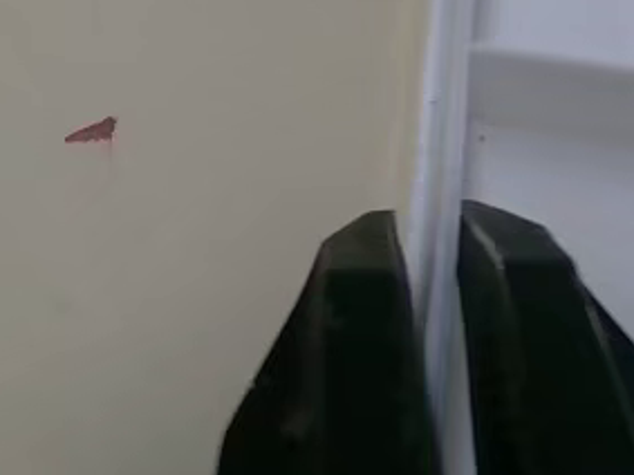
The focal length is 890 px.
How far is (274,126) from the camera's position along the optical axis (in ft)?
0.379

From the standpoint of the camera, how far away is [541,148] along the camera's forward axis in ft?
0.361

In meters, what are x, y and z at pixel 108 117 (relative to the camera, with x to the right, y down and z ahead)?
(-0.027, -0.016, 0.115)

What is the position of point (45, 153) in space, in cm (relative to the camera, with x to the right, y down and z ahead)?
(-3.4, -1.1, 11.3)

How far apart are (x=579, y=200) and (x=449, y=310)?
0.096 feet

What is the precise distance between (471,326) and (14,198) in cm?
6.2

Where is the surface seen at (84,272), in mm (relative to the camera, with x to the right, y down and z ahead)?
(-28, 4, 108)

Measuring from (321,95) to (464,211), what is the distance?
0.123ft

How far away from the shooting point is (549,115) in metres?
0.111

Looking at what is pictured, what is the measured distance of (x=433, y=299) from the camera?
0.089 meters

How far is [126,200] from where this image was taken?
4.37 inches

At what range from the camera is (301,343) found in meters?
0.074

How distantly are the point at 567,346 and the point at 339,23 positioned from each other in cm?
6.6

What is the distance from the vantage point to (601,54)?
11.6 centimetres

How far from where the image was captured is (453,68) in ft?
0.356

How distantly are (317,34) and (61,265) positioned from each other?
0.046 metres

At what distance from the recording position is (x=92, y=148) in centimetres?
11.3
